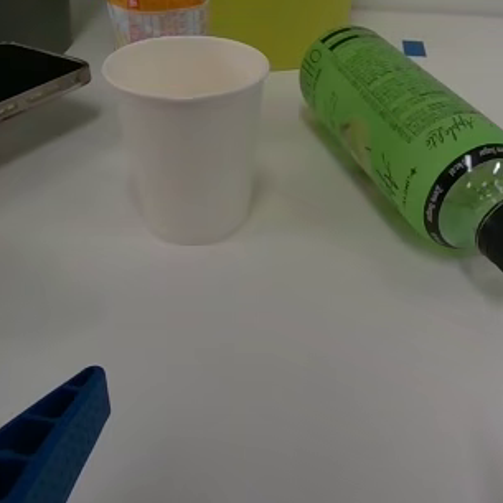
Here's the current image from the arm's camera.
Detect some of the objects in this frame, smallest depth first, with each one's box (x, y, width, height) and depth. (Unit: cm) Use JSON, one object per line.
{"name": "white paper cup", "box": [102, 36, 167, 208], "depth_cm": 26.0}
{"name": "blue tape piece", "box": [402, 40, 25, 18], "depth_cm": 55.8}

